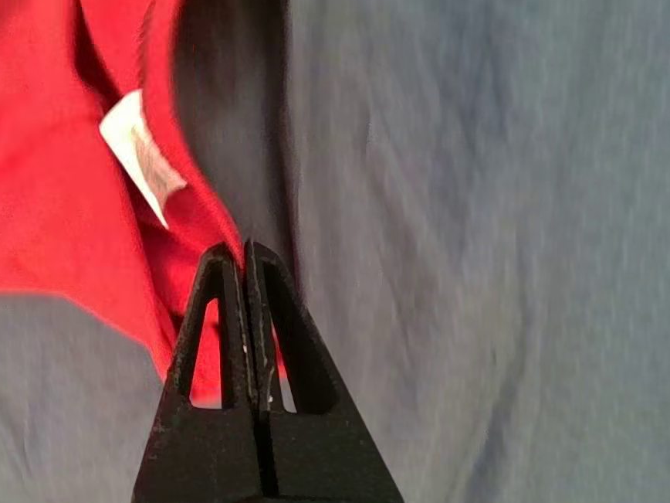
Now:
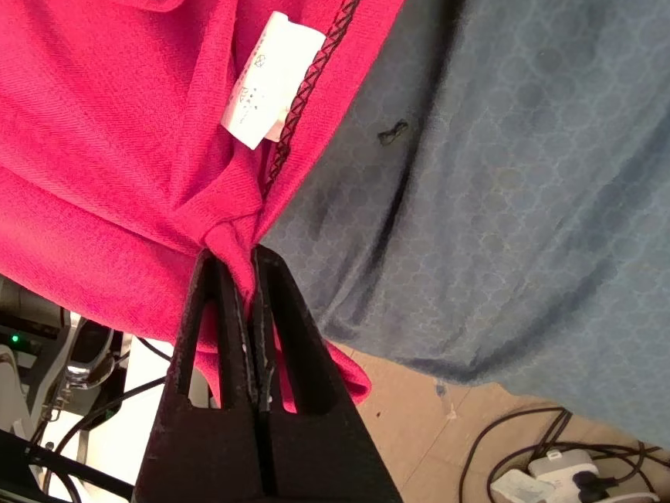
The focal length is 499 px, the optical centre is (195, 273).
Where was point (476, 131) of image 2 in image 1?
hidden
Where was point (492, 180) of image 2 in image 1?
hidden
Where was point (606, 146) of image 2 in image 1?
[457, 452]
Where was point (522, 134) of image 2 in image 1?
[391, 450]
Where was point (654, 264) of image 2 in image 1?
out of view
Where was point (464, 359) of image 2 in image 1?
out of view
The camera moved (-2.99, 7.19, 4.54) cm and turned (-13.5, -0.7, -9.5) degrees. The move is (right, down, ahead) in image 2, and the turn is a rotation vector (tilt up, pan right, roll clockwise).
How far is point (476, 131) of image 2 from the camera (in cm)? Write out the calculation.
Same point in image 1: hidden, so can't triangulate
Depth by eye ≈ 14.5 cm
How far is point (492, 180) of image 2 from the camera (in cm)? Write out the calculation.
Same point in image 1: hidden, so can't triangulate
Depth by eye ≈ 15.2 cm
